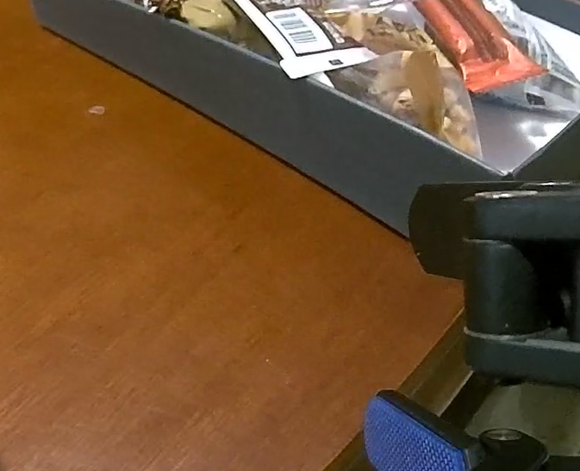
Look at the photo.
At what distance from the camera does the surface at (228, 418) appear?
From the lens, the surface at (228, 418) is about 7.1 inches away.
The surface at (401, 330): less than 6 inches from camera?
no
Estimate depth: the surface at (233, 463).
The range from the camera to the surface at (233, 463) is 6.6 inches.
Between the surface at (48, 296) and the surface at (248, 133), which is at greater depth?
In terms of distance to the camera, between the surface at (48, 296) and the surface at (248, 133) the larger belongs to the surface at (248, 133).
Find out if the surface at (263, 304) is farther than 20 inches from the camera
no
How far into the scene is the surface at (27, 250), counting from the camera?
In this image, the depth of the surface at (27, 250) is roughly 8.8 inches.
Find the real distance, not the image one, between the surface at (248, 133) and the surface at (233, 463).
The segment joining the surface at (248, 133) and the surface at (233, 463) has a length of 5.9 inches.
